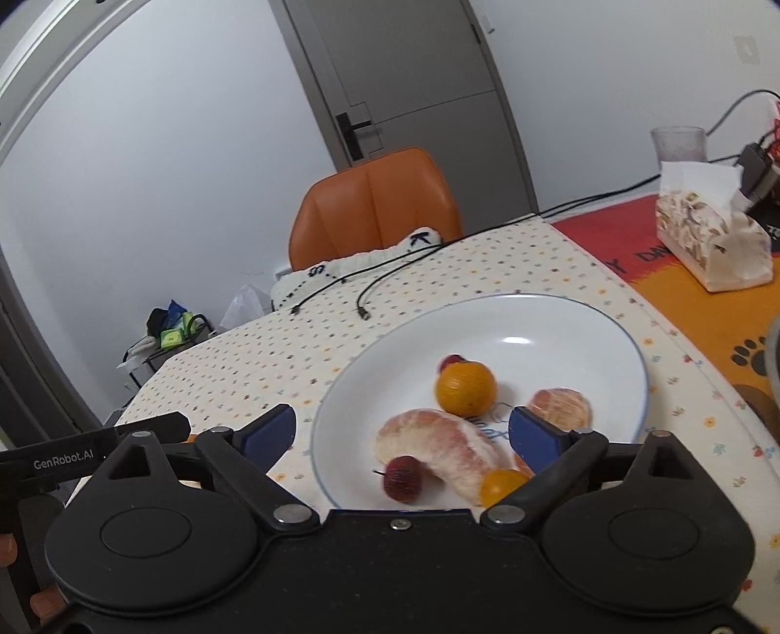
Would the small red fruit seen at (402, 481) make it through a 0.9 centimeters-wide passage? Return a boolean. false
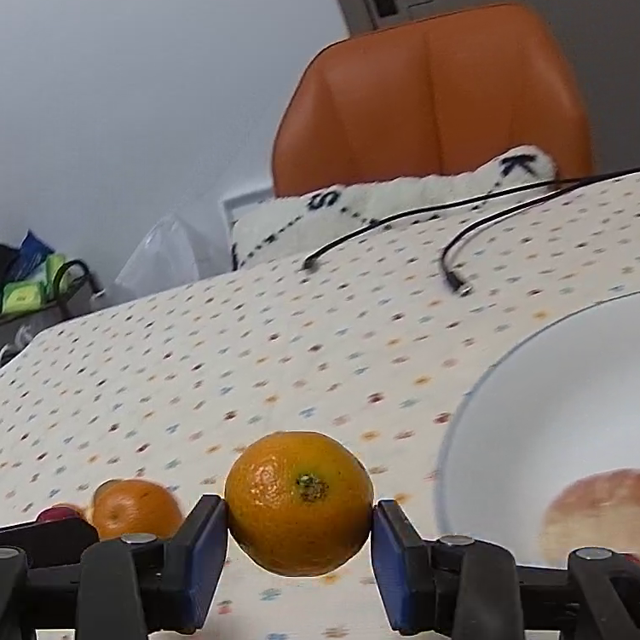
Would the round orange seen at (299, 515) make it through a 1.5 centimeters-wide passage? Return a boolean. false
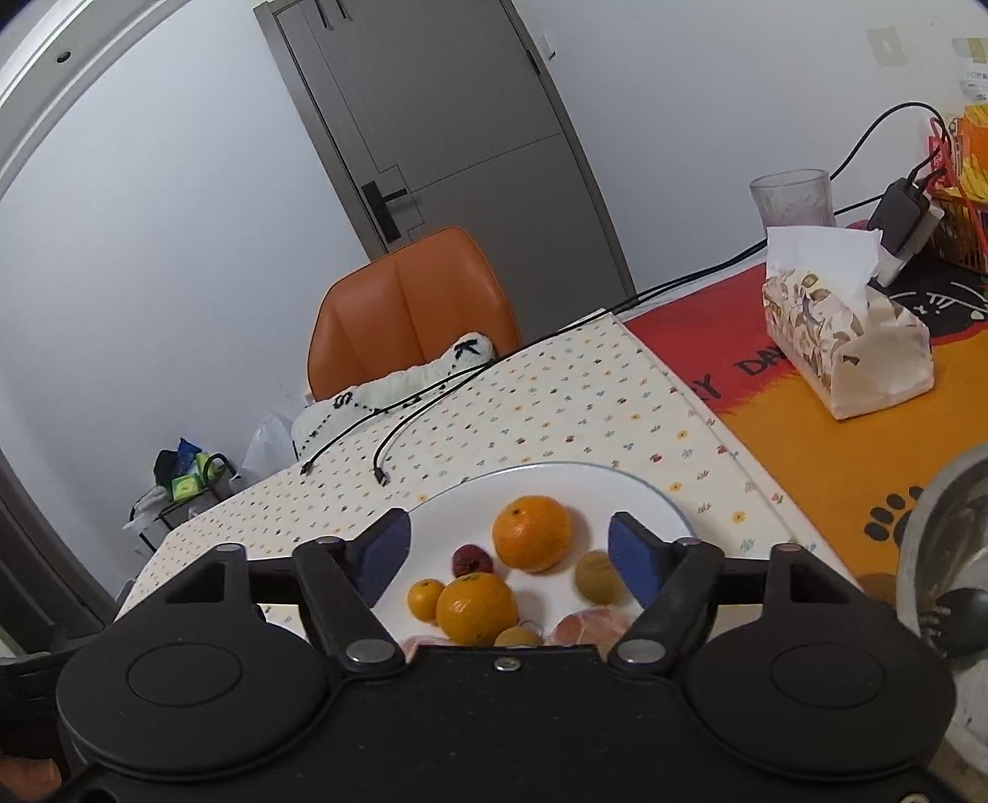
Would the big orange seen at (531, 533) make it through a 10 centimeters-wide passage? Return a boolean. true
